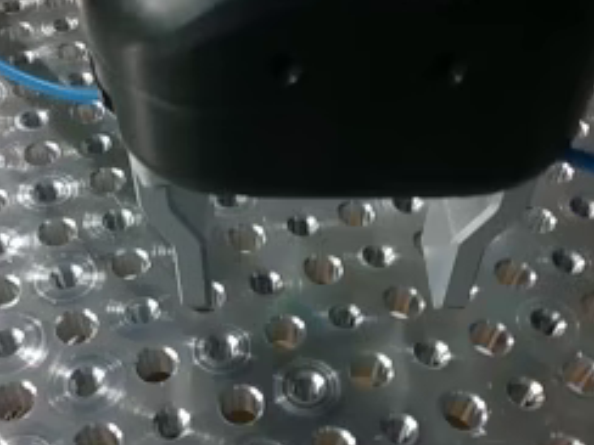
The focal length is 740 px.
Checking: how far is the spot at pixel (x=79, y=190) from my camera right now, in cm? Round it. 18 centimetres.
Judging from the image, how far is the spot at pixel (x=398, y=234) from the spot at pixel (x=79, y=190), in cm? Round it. 8 centimetres
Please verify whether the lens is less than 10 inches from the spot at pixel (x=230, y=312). Yes
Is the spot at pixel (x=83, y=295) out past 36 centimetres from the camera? No
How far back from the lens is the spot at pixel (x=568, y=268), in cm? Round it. I'd say 18 centimetres.
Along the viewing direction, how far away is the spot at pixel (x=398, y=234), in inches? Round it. It's roughly 7 inches from the lens.
